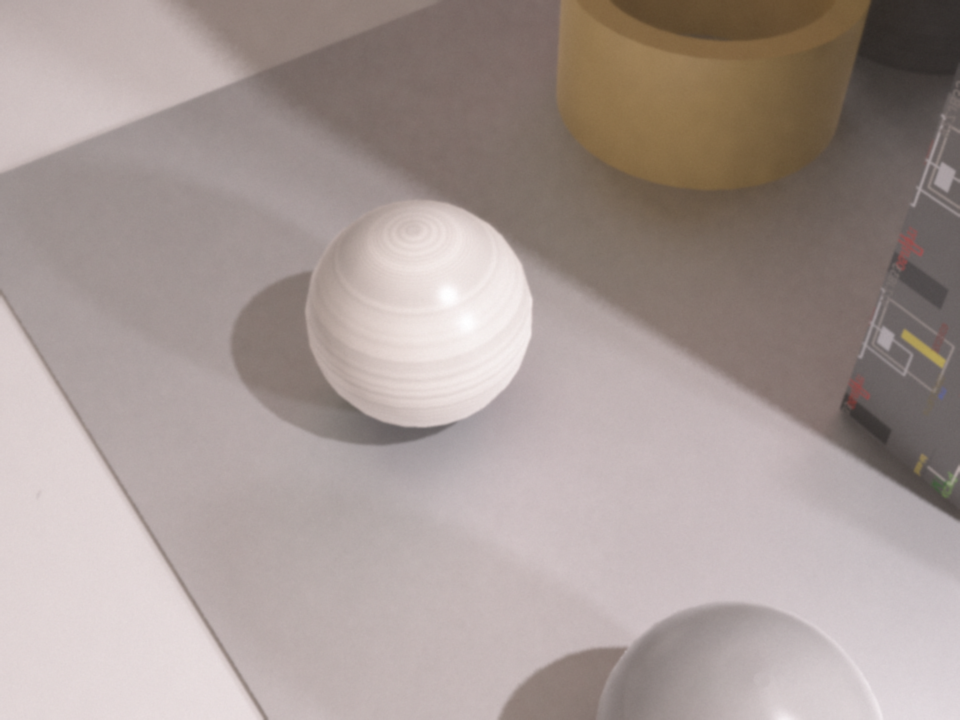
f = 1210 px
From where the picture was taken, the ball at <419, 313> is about 276 mm away.
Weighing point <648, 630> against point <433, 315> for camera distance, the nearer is point <648, 630>.
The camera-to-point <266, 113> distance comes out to 405 mm.
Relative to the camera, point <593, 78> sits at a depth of 370 mm.
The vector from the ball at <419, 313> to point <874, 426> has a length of 123 mm.
